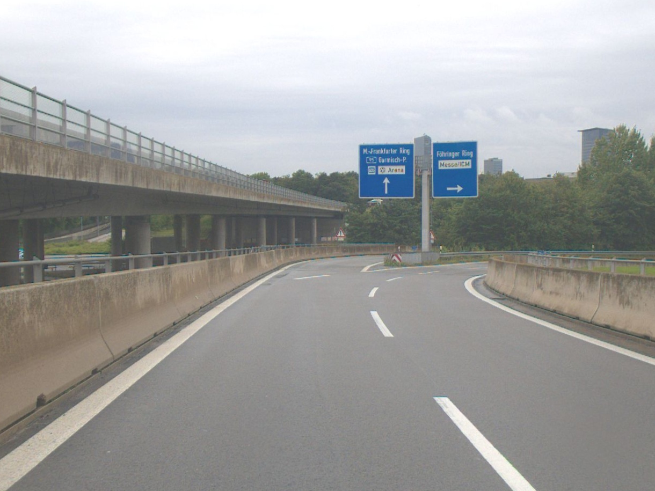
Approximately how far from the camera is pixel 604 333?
53.9 feet

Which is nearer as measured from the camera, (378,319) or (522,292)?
(378,319)

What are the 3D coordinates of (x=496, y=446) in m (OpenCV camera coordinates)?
(1.28, 1.46, 6.63)

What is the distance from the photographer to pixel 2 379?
701 cm

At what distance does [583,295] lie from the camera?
1914 cm

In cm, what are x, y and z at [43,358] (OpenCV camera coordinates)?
(-264, 100, 802)

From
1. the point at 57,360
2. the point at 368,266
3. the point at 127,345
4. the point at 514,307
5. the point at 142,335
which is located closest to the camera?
the point at 57,360

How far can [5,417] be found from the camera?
6593 mm

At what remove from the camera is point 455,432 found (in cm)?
714

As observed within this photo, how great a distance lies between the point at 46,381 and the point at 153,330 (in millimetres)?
5610

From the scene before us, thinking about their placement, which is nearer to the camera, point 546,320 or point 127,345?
point 127,345

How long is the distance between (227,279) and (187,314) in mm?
9594

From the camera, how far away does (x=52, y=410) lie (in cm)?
770

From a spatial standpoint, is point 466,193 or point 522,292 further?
point 466,193

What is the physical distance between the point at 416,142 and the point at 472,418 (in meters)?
64.3

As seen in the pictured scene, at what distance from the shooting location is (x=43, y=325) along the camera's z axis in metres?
8.16

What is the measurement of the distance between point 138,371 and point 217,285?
45.0 feet

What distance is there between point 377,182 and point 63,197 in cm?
4301

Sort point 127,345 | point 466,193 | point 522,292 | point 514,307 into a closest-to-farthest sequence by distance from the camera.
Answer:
1. point 127,345
2. point 514,307
3. point 522,292
4. point 466,193

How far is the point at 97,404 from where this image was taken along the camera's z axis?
323 inches

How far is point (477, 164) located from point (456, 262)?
25.4ft

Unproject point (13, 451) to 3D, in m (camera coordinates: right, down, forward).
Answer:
(-2.32, 1.45, 6.35)

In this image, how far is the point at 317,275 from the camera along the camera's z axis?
141ft
